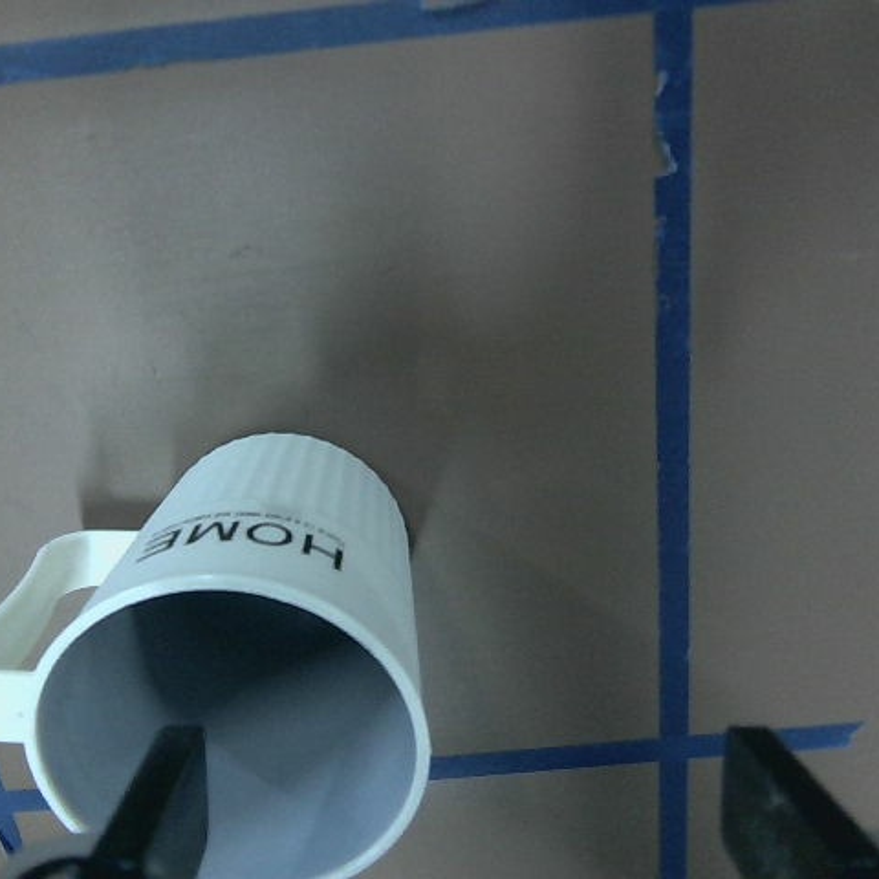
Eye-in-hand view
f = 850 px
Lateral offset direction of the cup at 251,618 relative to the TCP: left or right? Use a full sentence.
Relative to the gripper, the cup at 251,618 is on the left.
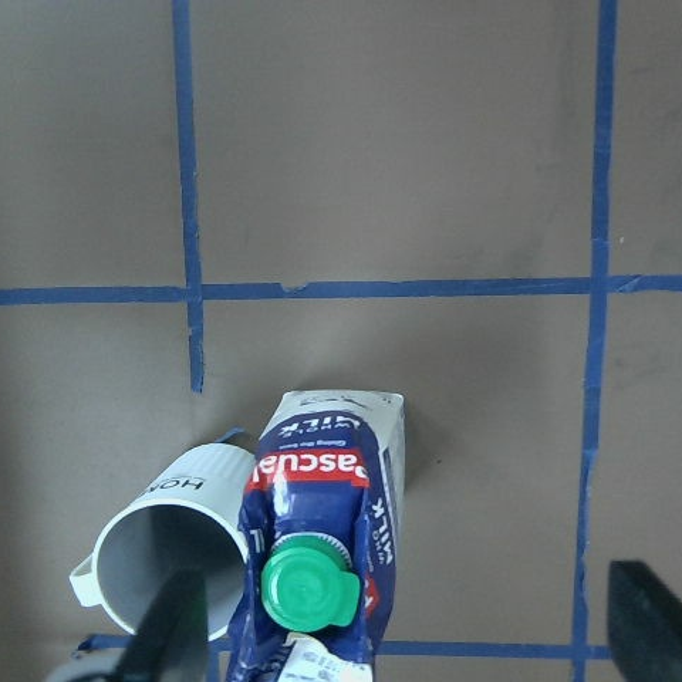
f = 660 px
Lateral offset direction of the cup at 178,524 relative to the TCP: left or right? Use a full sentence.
Relative to the gripper, the cup at 178,524 is on the left.
